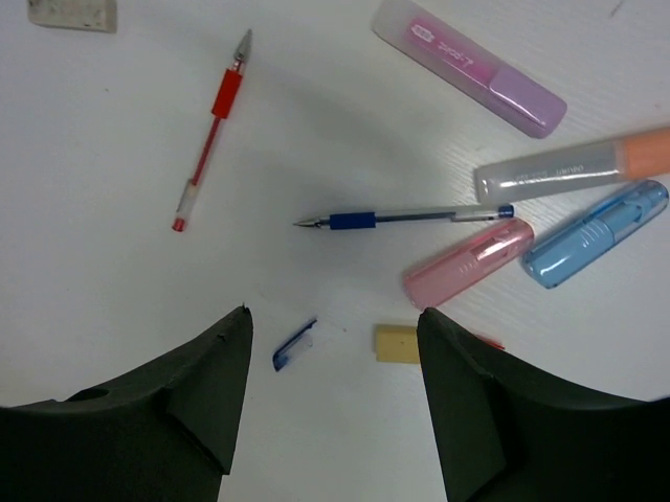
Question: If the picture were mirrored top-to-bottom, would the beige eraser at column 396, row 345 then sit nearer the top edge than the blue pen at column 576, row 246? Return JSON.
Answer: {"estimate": "yes"}

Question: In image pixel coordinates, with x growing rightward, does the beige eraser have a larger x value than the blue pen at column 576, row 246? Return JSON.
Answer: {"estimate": "no"}

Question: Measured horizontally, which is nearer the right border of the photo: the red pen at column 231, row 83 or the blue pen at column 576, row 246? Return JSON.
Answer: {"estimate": "the blue pen"}

